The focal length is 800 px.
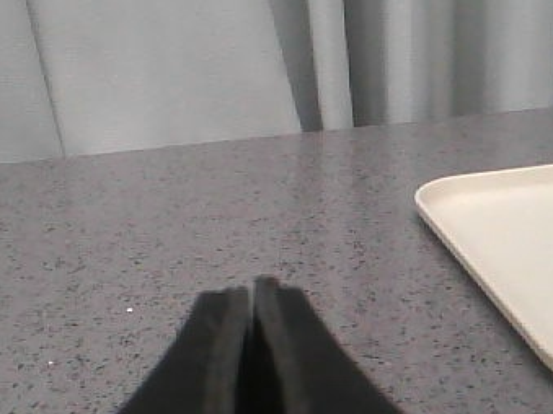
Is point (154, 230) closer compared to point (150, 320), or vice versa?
point (150, 320)

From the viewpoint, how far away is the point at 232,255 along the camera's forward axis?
42.7cm

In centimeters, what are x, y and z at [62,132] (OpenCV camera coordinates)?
(-16.9, -5.9, 62.4)

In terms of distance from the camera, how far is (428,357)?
320 mm

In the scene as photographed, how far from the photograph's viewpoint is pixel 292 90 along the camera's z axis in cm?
64.7

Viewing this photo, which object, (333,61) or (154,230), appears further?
(333,61)

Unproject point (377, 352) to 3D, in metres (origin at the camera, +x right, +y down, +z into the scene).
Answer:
(0.040, 0.058, 0.325)

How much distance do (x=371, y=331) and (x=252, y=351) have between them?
241 millimetres

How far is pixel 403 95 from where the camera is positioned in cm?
66.1

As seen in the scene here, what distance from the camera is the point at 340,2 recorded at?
626mm

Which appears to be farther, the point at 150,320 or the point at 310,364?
the point at 150,320

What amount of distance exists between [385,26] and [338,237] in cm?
26.8

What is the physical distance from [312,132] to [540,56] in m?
0.198

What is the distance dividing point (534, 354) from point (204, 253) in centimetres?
18.3

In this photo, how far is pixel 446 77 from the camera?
2.262ft

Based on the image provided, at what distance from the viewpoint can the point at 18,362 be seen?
0.339 metres

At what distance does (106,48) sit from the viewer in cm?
60.6

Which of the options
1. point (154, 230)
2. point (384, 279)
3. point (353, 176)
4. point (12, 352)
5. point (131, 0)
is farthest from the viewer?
point (131, 0)

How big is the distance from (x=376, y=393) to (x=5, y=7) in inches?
21.82

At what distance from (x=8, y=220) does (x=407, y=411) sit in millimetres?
309

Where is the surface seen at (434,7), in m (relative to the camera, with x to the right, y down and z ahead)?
(0.131, -0.166, 0.661)

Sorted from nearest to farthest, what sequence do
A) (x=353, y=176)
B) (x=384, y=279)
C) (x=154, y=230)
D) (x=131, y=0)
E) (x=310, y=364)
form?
1. (x=310, y=364)
2. (x=384, y=279)
3. (x=154, y=230)
4. (x=353, y=176)
5. (x=131, y=0)

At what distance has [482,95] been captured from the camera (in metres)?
0.681
